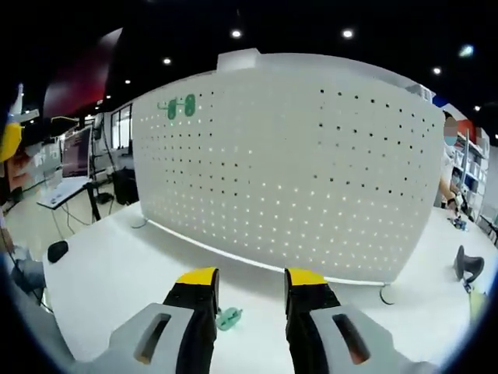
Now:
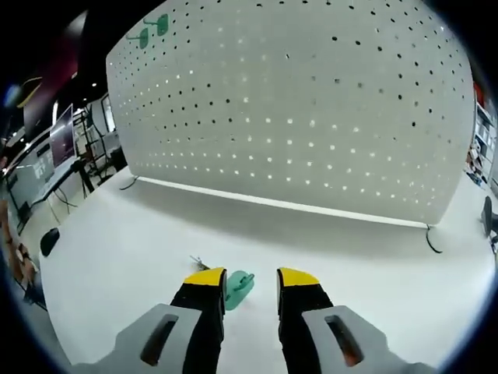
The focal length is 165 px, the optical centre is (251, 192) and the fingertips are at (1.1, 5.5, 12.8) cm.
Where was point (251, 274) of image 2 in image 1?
[241, 309]
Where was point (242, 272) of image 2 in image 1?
[234, 308]
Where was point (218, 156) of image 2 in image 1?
[222, 217]
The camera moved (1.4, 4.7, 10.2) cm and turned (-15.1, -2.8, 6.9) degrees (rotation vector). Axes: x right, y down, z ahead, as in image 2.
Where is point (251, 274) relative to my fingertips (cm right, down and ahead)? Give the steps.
Same point in image 1: (241, 309)
Lens distortion: too large to triangulate
Depth ≈ 15.7 cm
Right of the camera ≈ 0.0 cm
Down from the camera ≈ 8.4 cm
From the fingertips = (right, down, depth) − fingertips = (0.0, 8.4, 15.7) − (1.1, 5.5, 12.8) = (-1.1, 2.9, 2.9) cm
If I closed now, would that point be between the fingertips? no
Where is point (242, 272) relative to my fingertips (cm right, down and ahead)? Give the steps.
Same point in image 1: (234, 308)
Lens distortion: too large to triangulate
Depth ≈ 15.6 cm
Right of the camera ≈ -0.9 cm
Down from the camera ≈ 8.2 cm
From the fingertips = (right, down, depth) − fingertips = (-0.9, 8.2, 15.6) − (1.1, 5.5, 12.8) = (-2.0, 2.7, 2.8) cm
If I closed now, would that point be between the fingertips? no
